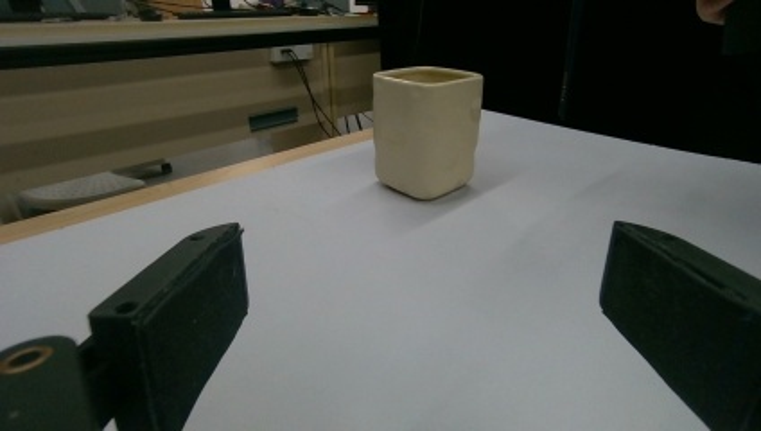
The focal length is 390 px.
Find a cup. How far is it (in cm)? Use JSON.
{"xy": [426, 97], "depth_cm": 31.6}
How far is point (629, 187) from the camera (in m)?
0.390
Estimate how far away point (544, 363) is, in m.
0.202
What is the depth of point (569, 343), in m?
0.214
